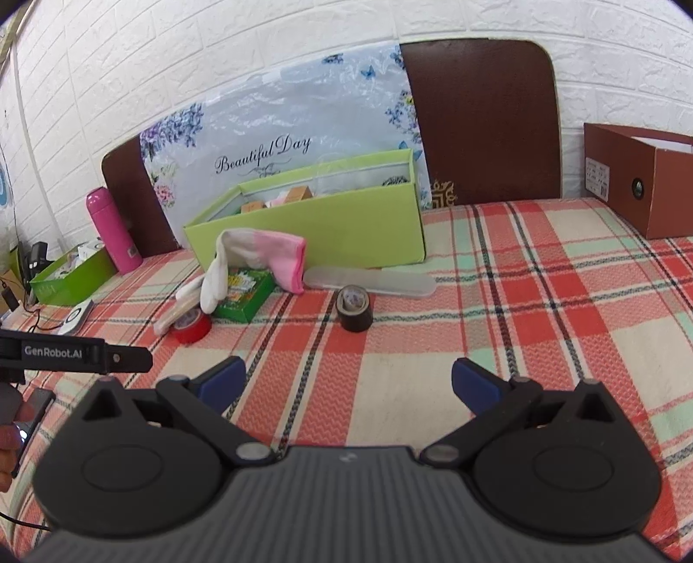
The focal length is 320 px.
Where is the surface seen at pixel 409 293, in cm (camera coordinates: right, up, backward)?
(5.7, -1.2, -29.0)

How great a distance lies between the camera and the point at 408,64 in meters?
0.354

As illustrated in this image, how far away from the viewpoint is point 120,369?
0.167 meters

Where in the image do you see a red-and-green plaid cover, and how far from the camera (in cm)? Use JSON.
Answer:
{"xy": [541, 303], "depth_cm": 24.0}

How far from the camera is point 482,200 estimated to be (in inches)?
17.09

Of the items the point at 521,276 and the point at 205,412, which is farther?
the point at 521,276

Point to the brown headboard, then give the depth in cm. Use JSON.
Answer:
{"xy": [481, 121], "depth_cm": 37.4}

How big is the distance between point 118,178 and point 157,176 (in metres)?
0.142

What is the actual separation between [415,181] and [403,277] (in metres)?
0.092

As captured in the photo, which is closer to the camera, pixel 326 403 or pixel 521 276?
pixel 326 403

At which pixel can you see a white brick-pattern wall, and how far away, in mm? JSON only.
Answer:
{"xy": [302, 39], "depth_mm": 372}

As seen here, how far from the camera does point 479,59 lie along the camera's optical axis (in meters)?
0.328

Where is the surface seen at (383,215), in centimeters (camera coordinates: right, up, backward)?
(3.4, 6.3, -30.5)

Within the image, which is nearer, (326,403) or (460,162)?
(326,403)

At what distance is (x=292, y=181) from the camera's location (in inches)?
18.14

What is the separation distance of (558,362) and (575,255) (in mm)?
149

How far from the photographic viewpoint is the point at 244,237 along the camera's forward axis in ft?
1.037

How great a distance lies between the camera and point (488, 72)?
0.334 m

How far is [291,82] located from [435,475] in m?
0.476

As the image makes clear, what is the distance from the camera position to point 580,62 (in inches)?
11.69
